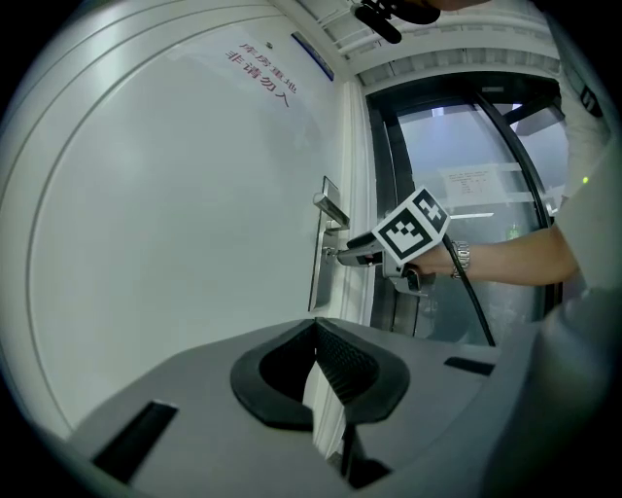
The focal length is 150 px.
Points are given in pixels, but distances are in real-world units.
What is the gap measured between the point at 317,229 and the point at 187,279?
0.854ft

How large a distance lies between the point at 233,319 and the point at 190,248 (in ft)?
0.357

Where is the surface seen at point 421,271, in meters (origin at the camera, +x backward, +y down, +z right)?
(-0.208, 0.040, 0.180)

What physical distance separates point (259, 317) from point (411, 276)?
25.1cm

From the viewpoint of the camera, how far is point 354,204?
0.415 meters

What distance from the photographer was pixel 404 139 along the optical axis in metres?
0.729

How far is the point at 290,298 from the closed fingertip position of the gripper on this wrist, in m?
0.164

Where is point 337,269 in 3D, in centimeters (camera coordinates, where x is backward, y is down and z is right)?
(-36.9, 5.7, 6.5)

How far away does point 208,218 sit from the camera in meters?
0.157

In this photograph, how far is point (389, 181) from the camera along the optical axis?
66.0cm

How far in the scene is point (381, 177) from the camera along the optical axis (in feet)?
2.231

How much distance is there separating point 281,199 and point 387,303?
1.872 feet

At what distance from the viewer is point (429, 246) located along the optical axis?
0.146 m

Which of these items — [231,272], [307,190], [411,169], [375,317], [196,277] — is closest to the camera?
[196,277]

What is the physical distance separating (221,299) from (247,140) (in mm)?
240

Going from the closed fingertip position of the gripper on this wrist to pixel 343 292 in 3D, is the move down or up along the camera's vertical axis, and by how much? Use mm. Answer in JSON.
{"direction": "down", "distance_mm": 60}

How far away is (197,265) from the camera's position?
5.78 inches

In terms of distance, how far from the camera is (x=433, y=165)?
0.603 m

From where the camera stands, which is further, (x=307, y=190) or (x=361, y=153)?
(x=361, y=153)

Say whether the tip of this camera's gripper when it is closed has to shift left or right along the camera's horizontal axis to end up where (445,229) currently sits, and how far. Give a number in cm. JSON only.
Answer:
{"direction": "right", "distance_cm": 16.0}

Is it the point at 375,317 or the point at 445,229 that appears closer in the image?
the point at 445,229

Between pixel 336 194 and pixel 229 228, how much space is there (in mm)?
300

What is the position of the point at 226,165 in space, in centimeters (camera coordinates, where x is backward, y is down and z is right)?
(-17.2, -11.4, -11.8)

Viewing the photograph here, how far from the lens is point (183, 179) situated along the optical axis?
13.0 cm

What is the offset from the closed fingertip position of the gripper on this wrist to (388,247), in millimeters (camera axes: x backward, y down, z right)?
(-73, -54, 94)

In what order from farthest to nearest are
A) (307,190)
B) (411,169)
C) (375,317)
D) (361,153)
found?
1. (411,169)
2. (375,317)
3. (361,153)
4. (307,190)

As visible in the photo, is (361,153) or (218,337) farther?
(361,153)
